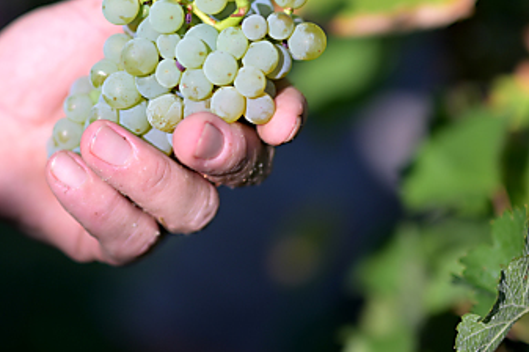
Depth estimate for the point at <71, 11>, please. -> 0.340 metres
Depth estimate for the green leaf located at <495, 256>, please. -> 0.288 metres
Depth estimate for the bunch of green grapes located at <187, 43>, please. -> 0.265 metres
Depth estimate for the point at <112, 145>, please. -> 0.270 metres
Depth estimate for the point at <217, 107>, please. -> 0.272 metres
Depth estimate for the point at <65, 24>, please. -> 0.341 metres
